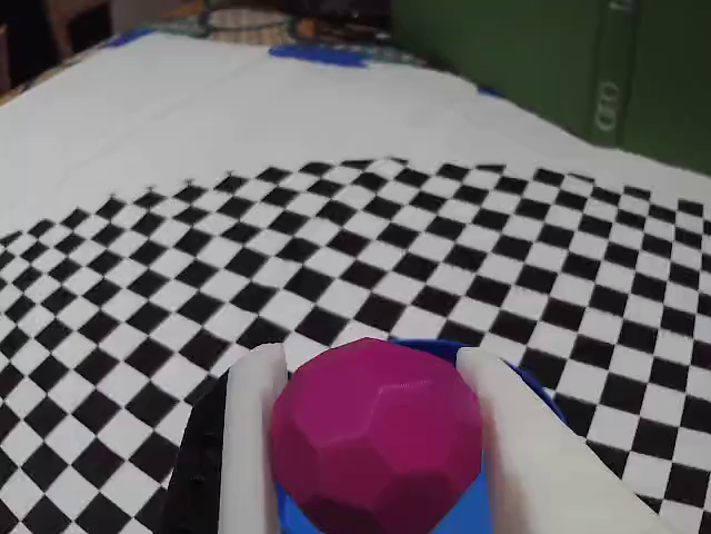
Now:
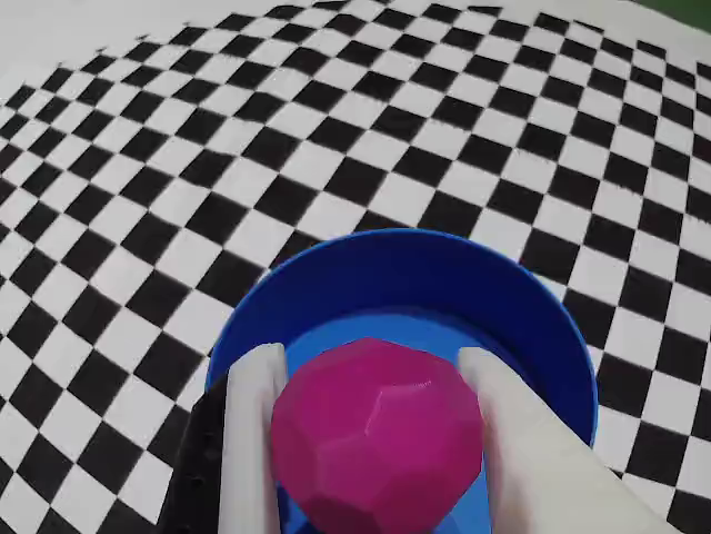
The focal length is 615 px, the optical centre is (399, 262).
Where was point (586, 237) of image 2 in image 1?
[572, 352]
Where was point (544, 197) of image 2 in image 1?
[538, 323]
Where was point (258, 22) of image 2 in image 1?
[293, 177]
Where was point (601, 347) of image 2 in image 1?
[584, 436]
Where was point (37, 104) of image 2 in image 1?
[93, 227]
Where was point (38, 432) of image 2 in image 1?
[98, 491]
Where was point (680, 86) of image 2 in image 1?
[661, 222]
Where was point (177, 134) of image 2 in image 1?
[226, 267]
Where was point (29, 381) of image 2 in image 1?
[92, 451]
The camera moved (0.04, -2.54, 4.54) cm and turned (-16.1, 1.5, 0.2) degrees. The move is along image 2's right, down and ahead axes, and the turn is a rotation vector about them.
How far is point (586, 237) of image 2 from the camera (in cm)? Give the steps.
In image 1: (572, 352)
Lens distortion: too large to triangulate
Estimated depth ≈ 22.6 cm
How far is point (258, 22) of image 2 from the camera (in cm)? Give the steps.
In image 1: (293, 177)
Lens distortion: too large to triangulate
Estimated depth ≈ 30.6 cm
